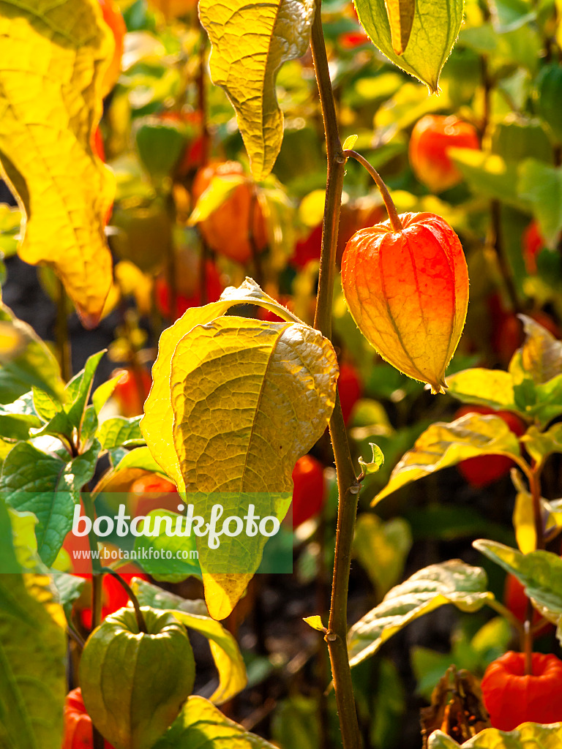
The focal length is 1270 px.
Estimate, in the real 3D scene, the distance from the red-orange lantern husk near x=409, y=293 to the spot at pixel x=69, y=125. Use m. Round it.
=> Roughly 0.10 m.
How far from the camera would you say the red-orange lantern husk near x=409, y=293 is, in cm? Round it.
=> Roughly 35 cm.
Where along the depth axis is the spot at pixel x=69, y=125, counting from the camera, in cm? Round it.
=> Roughly 34 cm.
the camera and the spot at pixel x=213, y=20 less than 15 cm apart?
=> Nope.
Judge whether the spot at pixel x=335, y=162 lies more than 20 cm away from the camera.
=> Yep.
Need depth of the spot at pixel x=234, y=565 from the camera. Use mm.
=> Roughly 337 mm.
